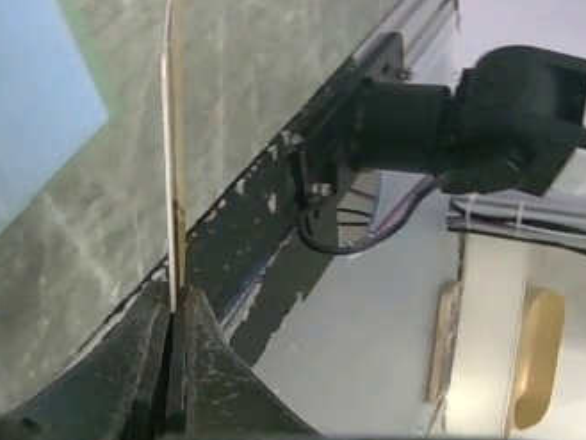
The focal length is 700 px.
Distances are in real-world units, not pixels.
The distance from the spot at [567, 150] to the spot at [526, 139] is 0.023 m.
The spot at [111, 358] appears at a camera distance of 0.103 m.
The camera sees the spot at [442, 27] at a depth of 0.707 m.
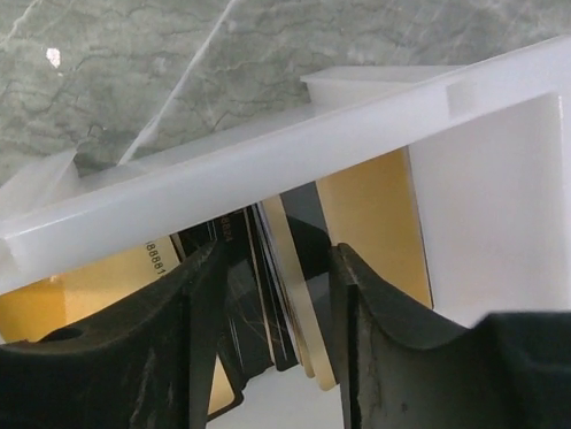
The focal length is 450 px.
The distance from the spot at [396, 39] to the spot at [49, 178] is 0.126 m.
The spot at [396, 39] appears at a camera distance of 0.164 m.
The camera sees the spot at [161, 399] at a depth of 0.066 m.
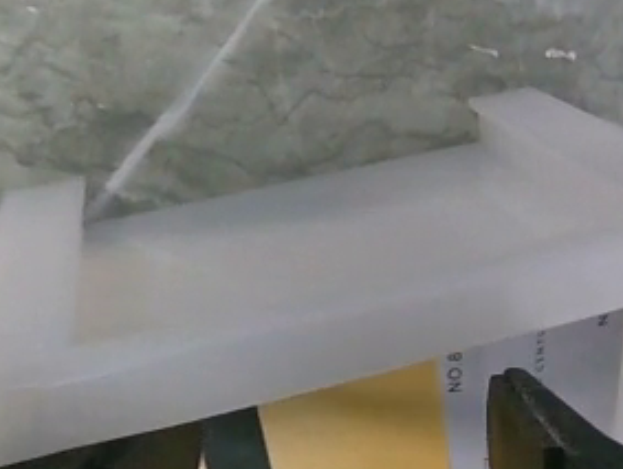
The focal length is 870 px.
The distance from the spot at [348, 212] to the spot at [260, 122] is 0.028 m.
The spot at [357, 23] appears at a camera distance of 0.167 m.
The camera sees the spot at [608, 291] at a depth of 0.109 m.
